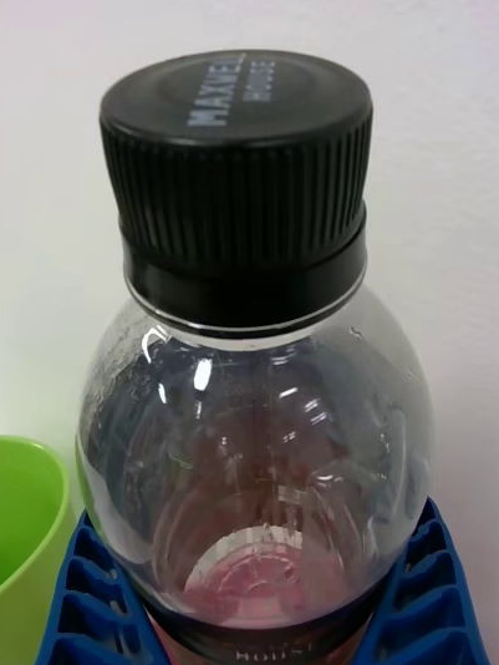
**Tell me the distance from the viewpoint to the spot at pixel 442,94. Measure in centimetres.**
16.1

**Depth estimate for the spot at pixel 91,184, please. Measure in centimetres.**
25.0

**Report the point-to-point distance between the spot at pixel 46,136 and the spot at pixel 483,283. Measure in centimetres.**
22.2

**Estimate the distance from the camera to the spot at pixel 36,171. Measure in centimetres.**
27.0

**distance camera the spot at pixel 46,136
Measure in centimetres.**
25.4

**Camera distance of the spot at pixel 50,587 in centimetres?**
28.0

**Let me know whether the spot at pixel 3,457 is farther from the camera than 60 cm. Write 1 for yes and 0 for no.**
0

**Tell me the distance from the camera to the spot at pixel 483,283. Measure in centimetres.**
17.8

